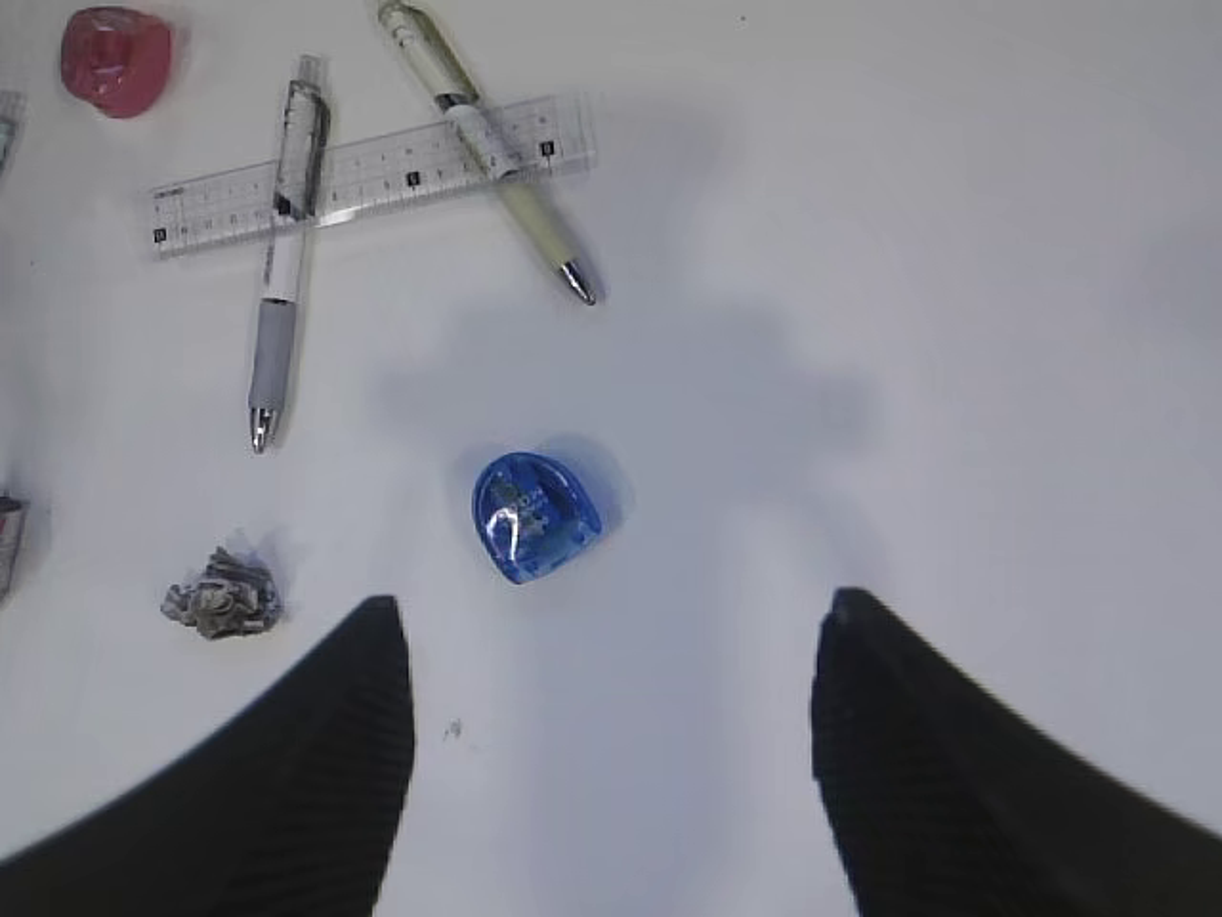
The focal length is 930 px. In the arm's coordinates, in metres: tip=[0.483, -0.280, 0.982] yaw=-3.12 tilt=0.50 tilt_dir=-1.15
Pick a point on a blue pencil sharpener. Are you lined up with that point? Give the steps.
Blue pencil sharpener: pixel (531, 511)
Going straight down, the gripper lands at: (714, 514)
Error right in the image ~ -0.058 m
Error up in the image ~ 0.002 m
Image right, in the arm's axes = (cos(yaw), sin(yaw)) = (cos(-3.12), sin(-3.12)) = (-1.000, -0.022)
Image up, in the arm's axes = (-sin(yaw), cos(yaw)) = (0.022, -1.000)
Move = error right * image right + error up * image up = -0.058 * (-1.000, -0.022) + 0.002 * (0.022, -1.000) = (0.058, -0.001) m
Target = tip + move = (0.483, -0.280) + (0.058, -0.001) = (0.541, -0.281) m
Length of the move = sqrt(0.058**2 + (-0.001)**2) = 0.058 m
Lined up (within 0.02 m)? 0.058 >= 0.02, so no
